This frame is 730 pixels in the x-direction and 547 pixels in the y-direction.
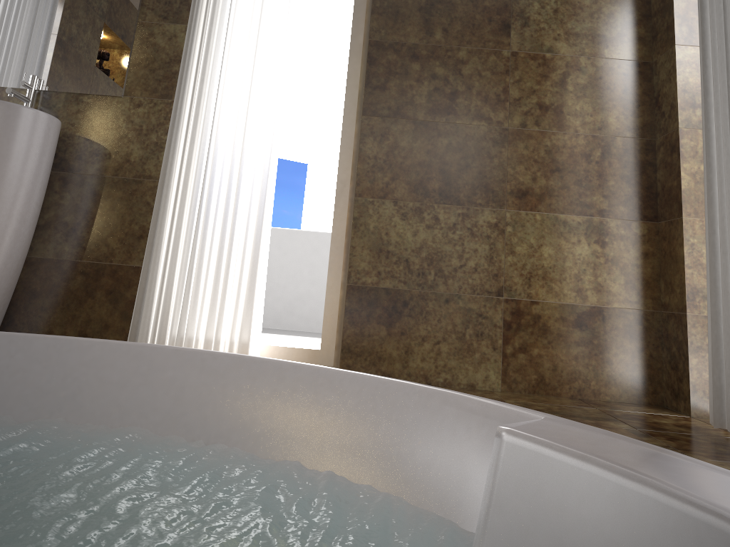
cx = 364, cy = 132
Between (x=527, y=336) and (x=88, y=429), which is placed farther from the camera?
(x=527, y=336)

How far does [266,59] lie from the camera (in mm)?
2730

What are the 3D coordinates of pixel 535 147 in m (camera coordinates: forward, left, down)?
(2.64, -0.73, 0.07)

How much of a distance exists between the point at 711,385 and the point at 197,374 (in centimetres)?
170

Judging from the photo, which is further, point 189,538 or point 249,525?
point 249,525

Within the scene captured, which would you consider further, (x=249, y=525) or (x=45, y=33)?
(x=45, y=33)

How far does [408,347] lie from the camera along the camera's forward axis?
8.02 feet

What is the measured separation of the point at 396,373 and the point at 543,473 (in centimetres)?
188

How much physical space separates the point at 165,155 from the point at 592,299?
72.9 inches

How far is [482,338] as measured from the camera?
2.45 metres

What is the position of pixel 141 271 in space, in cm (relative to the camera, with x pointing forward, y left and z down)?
(247, 89, 56)

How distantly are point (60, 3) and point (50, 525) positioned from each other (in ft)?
8.53

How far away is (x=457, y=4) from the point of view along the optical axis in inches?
110

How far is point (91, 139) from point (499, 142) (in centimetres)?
175

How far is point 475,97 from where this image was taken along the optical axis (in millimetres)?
2697

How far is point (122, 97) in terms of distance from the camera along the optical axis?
2.69 m

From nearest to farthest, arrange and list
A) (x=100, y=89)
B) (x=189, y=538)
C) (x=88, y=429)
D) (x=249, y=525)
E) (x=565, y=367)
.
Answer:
(x=189, y=538) → (x=249, y=525) → (x=88, y=429) → (x=565, y=367) → (x=100, y=89)

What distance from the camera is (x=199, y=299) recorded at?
8.06ft

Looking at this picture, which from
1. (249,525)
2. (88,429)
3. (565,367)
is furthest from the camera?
(565,367)

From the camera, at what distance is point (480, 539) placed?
26.3 inches

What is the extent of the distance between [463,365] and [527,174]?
819mm

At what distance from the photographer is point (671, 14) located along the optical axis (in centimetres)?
260

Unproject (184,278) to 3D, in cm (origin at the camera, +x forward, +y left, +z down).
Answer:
(247, 72, 59)
